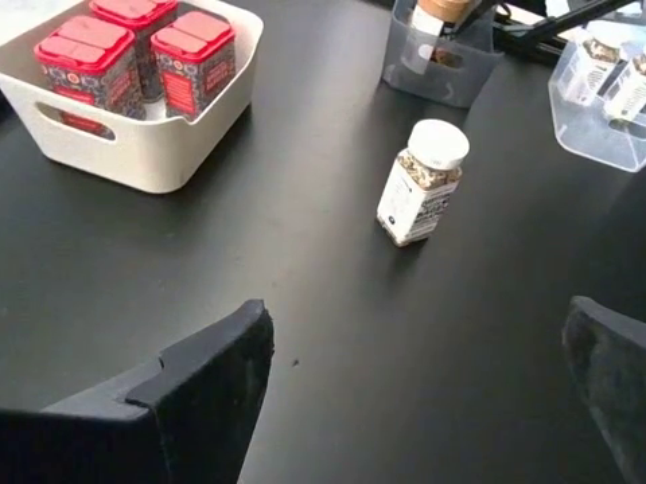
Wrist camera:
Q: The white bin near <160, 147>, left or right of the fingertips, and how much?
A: 0.173 meters to the left.
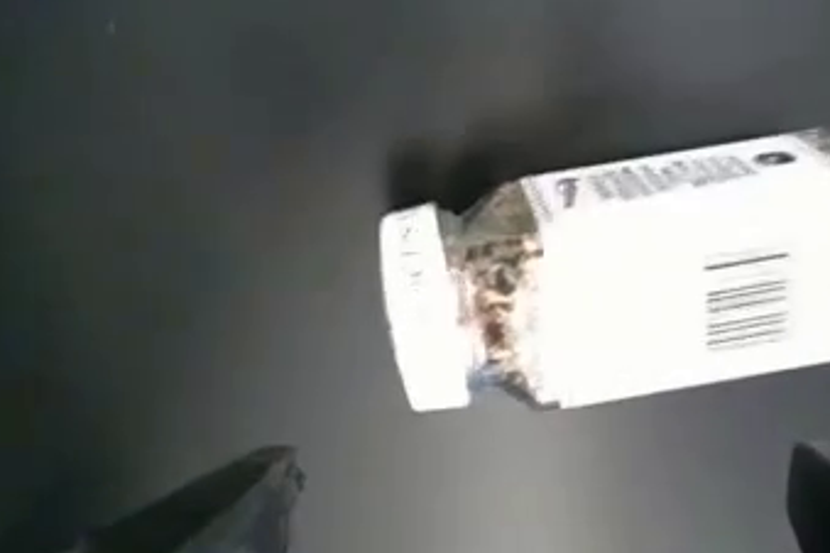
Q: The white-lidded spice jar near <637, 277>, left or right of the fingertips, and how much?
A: 0.024 meters to the right.
